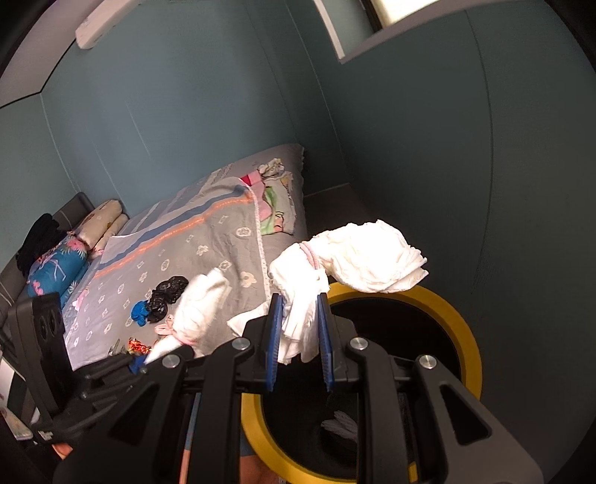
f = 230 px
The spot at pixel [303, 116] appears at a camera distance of 145.5 centimeters.
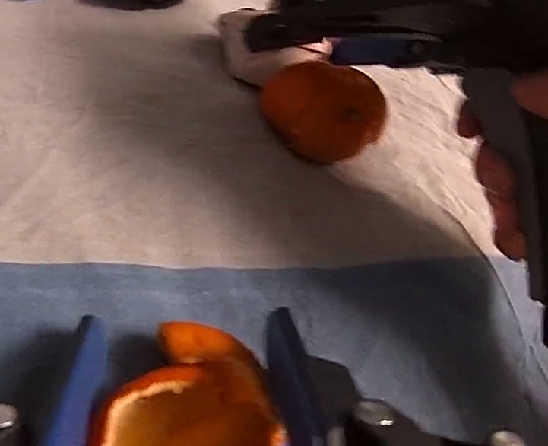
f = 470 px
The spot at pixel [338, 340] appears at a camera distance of 15.7 centimeters.
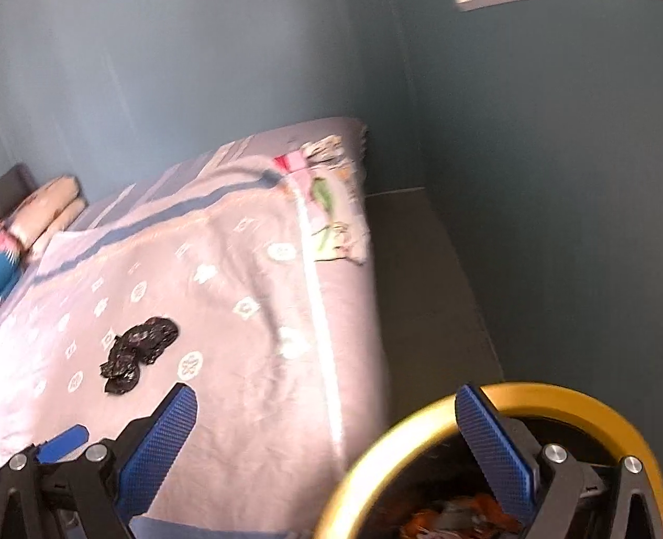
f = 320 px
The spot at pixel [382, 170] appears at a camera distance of 161.5 centimeters.
